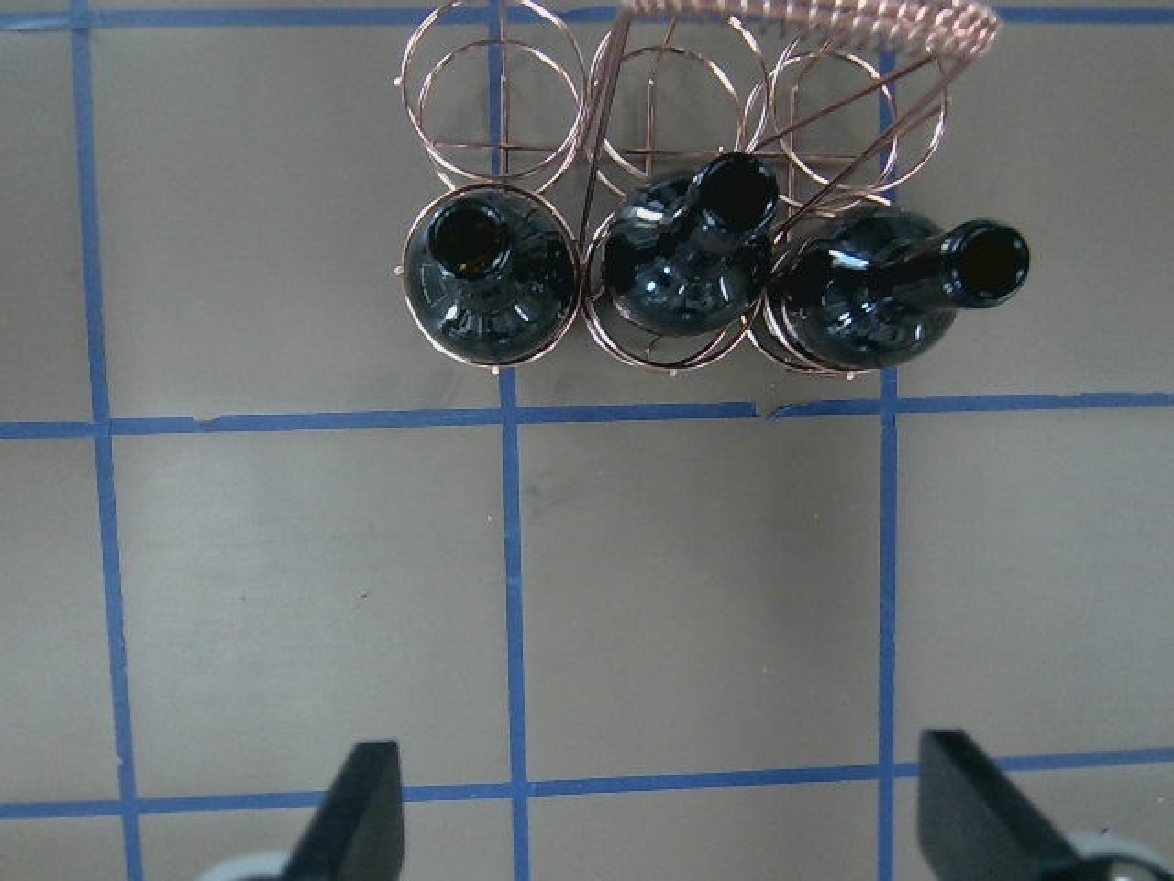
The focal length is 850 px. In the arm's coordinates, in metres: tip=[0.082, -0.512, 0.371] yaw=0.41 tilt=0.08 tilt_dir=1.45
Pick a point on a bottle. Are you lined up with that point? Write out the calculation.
Bottle: pixel (870, 292)
Going straight down, the gripper lands at: (588, 521)
Gap right in the image ≈ 0.111 m
Gap up in the image ≈ 0.114 m
Image right, in the arm's axes = (cos(yaw), sin(yaw)) = (cos(0.41), sin(0.41)) = (0.917, 0.399)
Image up, in the arm's axes = (-sin(yaw), cos(yaw)) = (-0.399, 0.917)
Move = gap right * image right + gap up * image up = 0.111 * (0.917, 0.399) + 0.114 * (-0.399, 0.917) = (0.056, 0.149) m
Goal = tip + move = (0.082, -0.512) + (0.056, 0.149) = (0.138, -0.363) m
Distance to move = sqrt(0.056^2 + 0.149^2) = 0.159 m
Lined up (within 0.02 m)? 0.159 >= 0.02, so no
